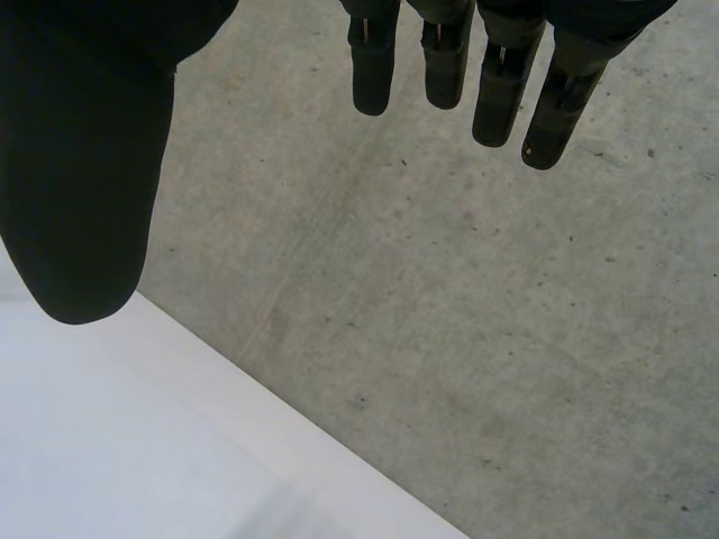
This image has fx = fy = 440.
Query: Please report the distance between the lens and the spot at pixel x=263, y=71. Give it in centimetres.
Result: 74.2 centimetres
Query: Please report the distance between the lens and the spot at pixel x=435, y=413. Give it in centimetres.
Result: 66.2 centimetres
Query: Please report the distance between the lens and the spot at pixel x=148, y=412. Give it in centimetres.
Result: 52.0 centimetres
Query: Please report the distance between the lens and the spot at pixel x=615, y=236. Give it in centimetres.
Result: 60.2 centimetres
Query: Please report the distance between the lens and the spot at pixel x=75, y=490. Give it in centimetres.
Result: 39.3 centimetres
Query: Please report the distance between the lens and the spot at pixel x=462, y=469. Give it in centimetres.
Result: 65.1 centimetres
